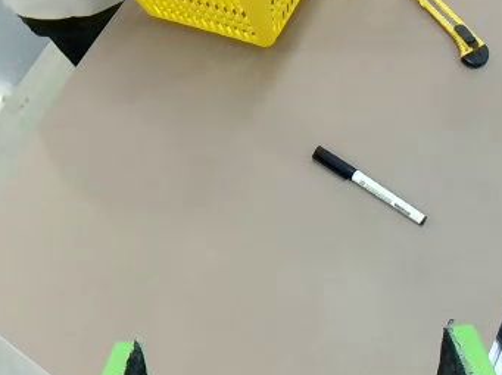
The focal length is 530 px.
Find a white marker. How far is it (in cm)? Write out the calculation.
Position in the image: (346, 171)
Opposite edges: (316, 151), (422, 222)
Apparent size = sqrt((422 - 316)^2 + (222 - 151)^2) = 128 px
True size: about 13.4 cm
Depth = focal length * true size / apparent size = 530 * 13.4 / 128 = 55.5 cm
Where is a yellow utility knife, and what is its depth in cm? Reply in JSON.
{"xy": [474, 53], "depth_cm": 57.9}
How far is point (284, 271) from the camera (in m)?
0.527
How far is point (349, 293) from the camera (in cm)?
50.9
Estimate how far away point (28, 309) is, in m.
0.553
